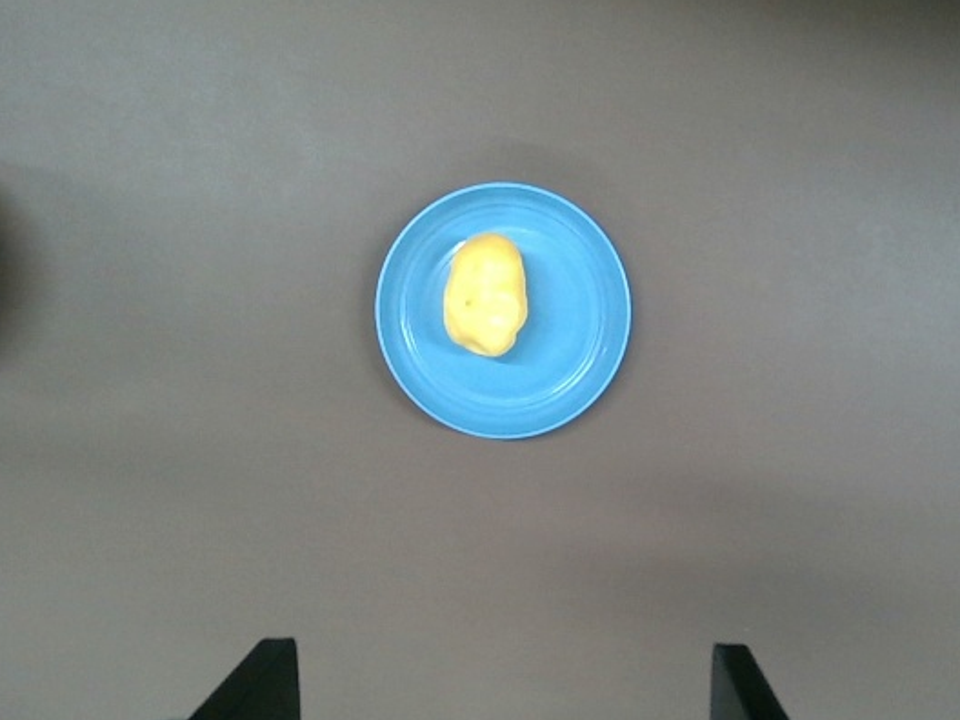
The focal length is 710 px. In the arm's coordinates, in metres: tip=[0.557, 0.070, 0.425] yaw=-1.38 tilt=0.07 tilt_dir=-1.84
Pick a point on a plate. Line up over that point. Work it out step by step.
Plate: at (580, 375)
Spot straight below the gripper: (508, 403)
Gap right in the image ~ 0.059 m
Gap up in the image ~ 0.021 m
Image right, in the arm's axes = (cos(yaw), sin(yaw)) = (cos(-1.38), sin(-1.38)) = (0.190, -0.982)
Image up, in the arm's axes = (-sin(yaw), cos(yaw)) = (0.982, 0.190)
Move = gap right * image right + gap up * image up = 0.059 * (0.190, -0.982) + 0.021 * (0.982, 0.190) = (0.032, -0.054) m
Target = tip + move = (0.557, 0.070) + (0.032, -0.054) = (0.589, 0.016) m
Distance to move = sqrt(0.032**2 + (-0.054)**2) = 0.063 m
Already lined up (within 0.02 m)? 0.063 >= 0.02, so no
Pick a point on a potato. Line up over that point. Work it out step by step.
Potato: at (486, 295)
Spot straight below the gripper: (508, 403)
Gap right in the image ~ -0.014 m
Gap up in the image ~ 0.086 m
Image right, in the arm's axes = (cos(yaw), sin(yaw)) = (cos(-1.38), sin(-1.38)) = (0.190, -0.982)
Image up, in the arm's axes = (-sin(yaw), cos(yaw)) = (0.982, 0.190)
Move = gap right * image right + gap up * image up = -0.014 * (0.190, -0.982) + 0.086 * (0.982, 0.190) = (0.082, 0.030) m
Target = tip + move = (0.557, 0.070) + (0.082, 0.030) = (0.639, 0.100) m
Distance to move = sqrt(0.082**2 + 0.030**2) = 0.087 m
Already lined up (within 0.02 m)? 0.087 >= 0.02, so no
